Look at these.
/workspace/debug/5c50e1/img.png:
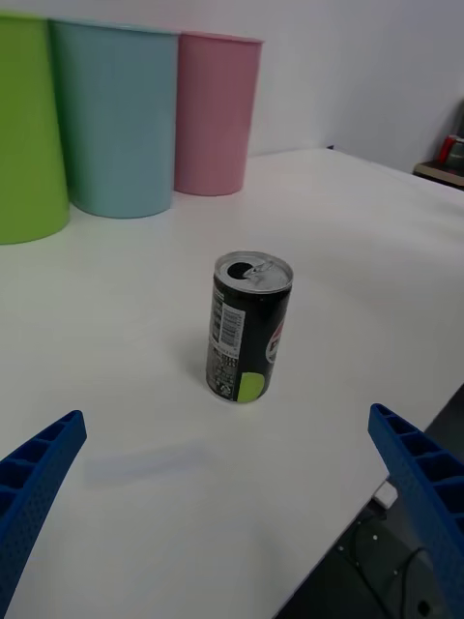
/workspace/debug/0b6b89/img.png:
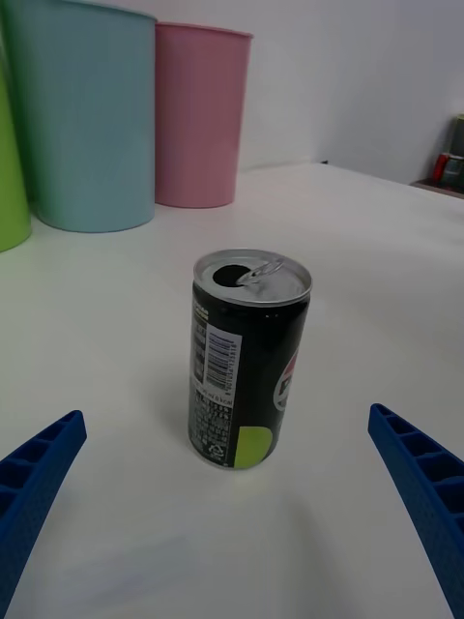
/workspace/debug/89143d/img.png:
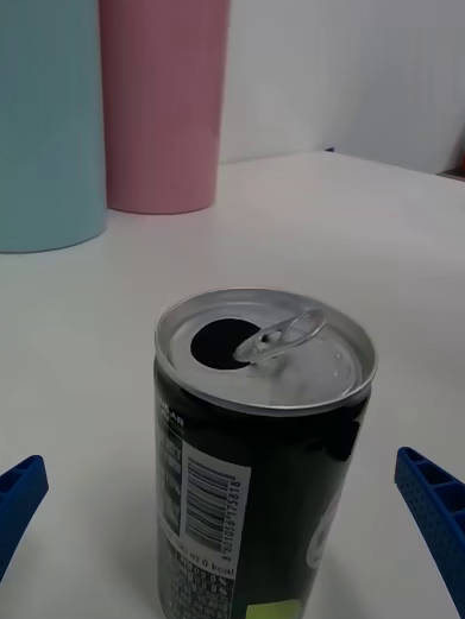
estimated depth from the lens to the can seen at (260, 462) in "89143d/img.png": 9.6 centimeters
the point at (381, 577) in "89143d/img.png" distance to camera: 16.5 centimeters
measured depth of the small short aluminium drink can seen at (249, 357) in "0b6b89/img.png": 15.9 centimeters
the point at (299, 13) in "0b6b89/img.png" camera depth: 71.5 centimeters
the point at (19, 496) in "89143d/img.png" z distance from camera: 12.5 centimeters
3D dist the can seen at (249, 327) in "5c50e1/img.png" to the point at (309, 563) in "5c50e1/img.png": 13.7 centimeters
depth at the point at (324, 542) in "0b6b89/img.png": 17.1 centimeters
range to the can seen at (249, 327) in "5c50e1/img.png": 24.5 centimeters
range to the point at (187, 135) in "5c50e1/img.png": 57.6 centimeters
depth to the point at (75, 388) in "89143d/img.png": 24.6 centimeters
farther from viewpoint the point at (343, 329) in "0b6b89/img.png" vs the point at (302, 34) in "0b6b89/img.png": the point at (302, 34) in "0b6b89/img.png"
